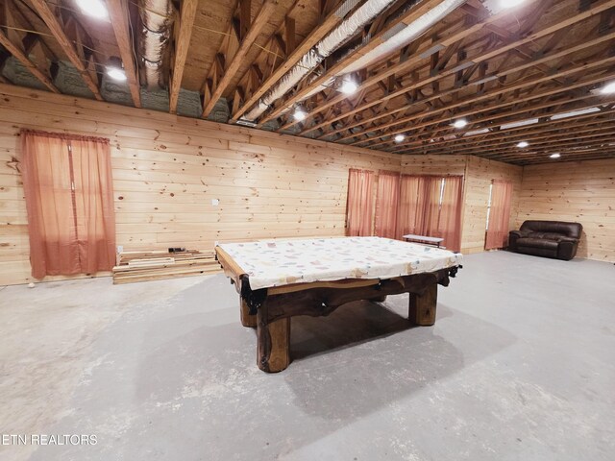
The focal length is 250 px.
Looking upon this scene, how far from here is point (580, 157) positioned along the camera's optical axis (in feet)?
21.8

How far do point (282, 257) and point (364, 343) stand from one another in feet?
3.63

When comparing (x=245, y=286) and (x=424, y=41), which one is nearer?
(x=245, y=286)

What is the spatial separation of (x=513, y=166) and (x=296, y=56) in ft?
28.1

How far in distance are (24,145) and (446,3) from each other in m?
4.95

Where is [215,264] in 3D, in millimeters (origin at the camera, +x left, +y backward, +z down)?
(1632, -4430, 607)

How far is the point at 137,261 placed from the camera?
3891 millimetres

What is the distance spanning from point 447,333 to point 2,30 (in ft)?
16.4

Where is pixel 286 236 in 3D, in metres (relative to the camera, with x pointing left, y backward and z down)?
(0.45, -5.42, 0.14)

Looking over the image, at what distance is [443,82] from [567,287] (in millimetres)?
3908

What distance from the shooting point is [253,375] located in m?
1.86

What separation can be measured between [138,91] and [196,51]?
3.20ft

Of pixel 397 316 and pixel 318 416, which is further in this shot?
pixel 397 316

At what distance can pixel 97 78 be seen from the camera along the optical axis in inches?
133

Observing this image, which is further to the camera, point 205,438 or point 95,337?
point 95,337

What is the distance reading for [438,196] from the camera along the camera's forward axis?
21.7ft

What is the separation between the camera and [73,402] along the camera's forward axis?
1546 millimetres

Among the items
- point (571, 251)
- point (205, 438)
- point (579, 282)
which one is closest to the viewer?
point (205, 438)

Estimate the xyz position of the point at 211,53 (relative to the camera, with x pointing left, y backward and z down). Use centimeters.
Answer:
(115, -301, -214)

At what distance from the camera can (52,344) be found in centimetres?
213

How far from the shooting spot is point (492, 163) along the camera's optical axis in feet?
23.5

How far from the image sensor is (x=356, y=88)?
2914mm

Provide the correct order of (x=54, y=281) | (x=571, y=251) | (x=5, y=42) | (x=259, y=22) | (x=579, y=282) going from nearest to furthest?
(x=259, y=22), (x=5, y=42), (x=54, y=281), (x=579, y=282), (x=571, y=251)
